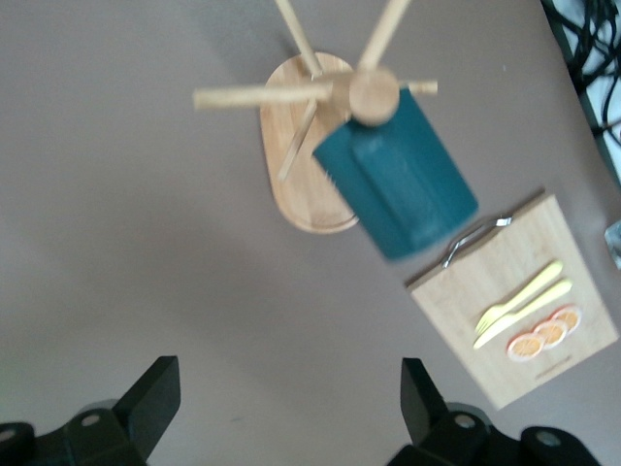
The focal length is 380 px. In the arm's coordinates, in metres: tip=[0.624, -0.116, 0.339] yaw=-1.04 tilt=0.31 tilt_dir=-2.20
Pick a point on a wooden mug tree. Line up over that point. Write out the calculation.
Wooden mug tree: pixel (313, 92)
Going straight down, the gripper lands at: (269, 190)
Offset right in the picture ≈ 0.027 m
Offset up in the picture ≈ 0.117 m
Picture right, in the arm's axes = (cos(yaw), sin(yaw)) = (cos(-1.04), sin(-1.04)) = (0.506, -0.862)
Picture up, in the arm's axes = (-sin(yaw), cos(yaw)) = (0.862, 0.506)
Move = offset right × picture right + offset up × picture up = 0.027 × (0.506, -0.862) + 0.117 × (0.862, 0.506) = (0.115, 0.036) m
Goal = tip + move = (0.624, -0.116) + (0.115, 0.036) = (0.739, -0.080) m
Distance to move = √(0.115² + 0.036²) = 0.121 m
Lined up to begin with (within 0.02 m)? 0.121 ≥ 0.02, so no
